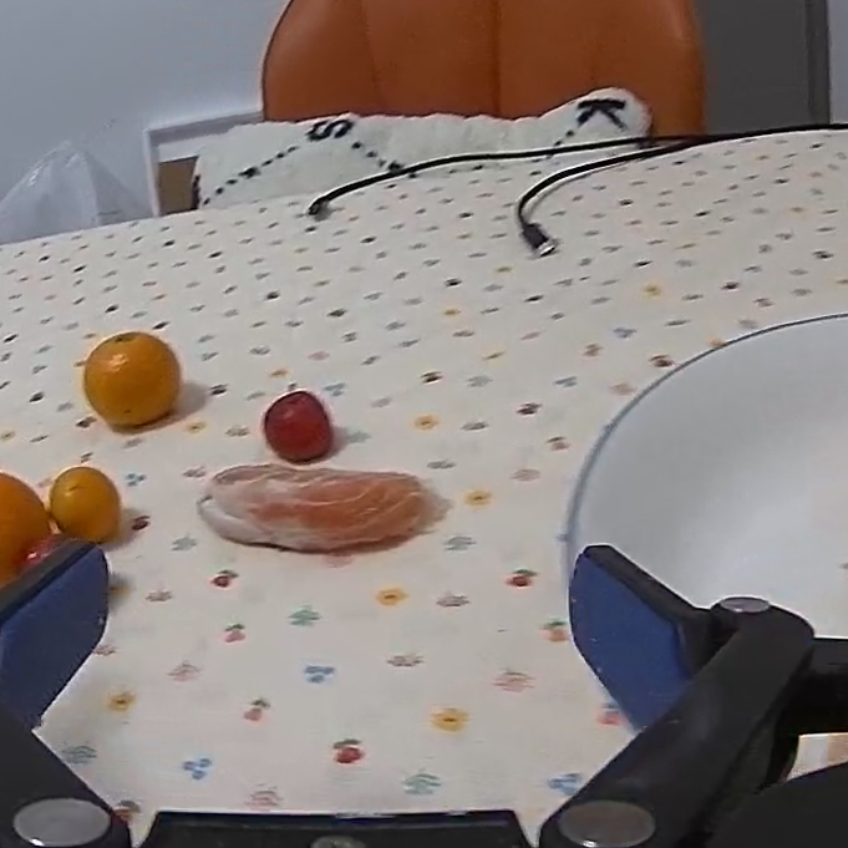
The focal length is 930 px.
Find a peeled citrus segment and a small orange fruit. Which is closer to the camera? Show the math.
Peeled citrus segment: at (285, 508), depth ~ 27.3 cm
Small orange fruit: at (133, 367), depth ~ 35.6 cm
Compare the depths: 27.3 < 35.6
Closer: peeled citrus segment
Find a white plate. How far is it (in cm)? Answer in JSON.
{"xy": [729, 480], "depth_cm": 24.7}
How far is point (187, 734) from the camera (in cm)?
22.2
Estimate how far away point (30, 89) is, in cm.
180.3
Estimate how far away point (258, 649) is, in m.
0.25
